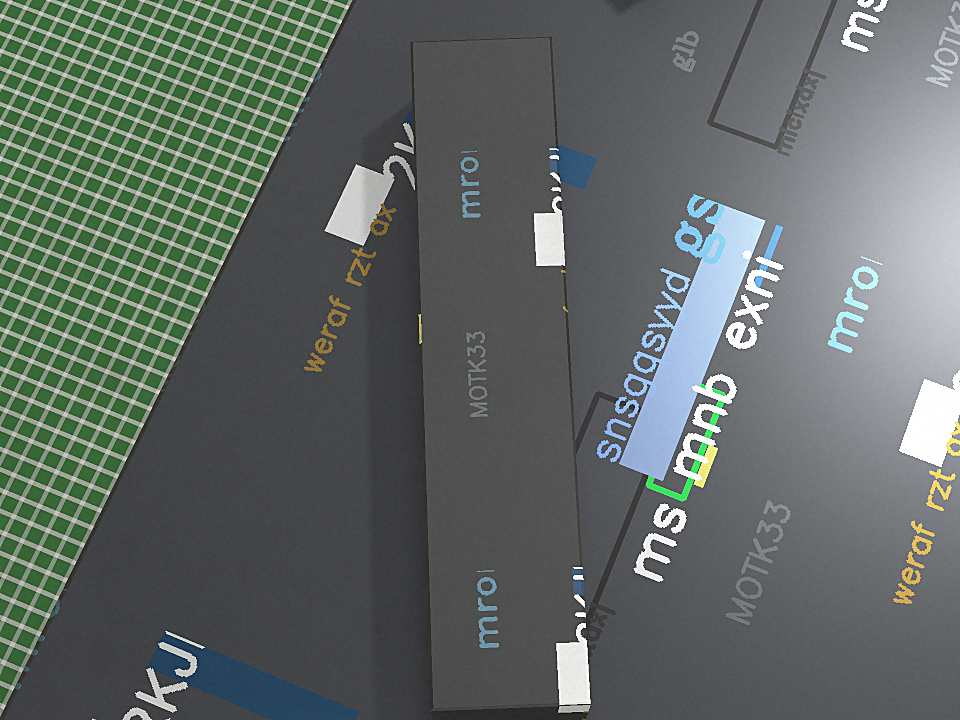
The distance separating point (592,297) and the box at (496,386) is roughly 69 millimeters.
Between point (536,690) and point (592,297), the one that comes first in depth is point (536,690).
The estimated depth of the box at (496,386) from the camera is 577 millimeters.
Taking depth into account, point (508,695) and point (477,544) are 45 millimeters apart.
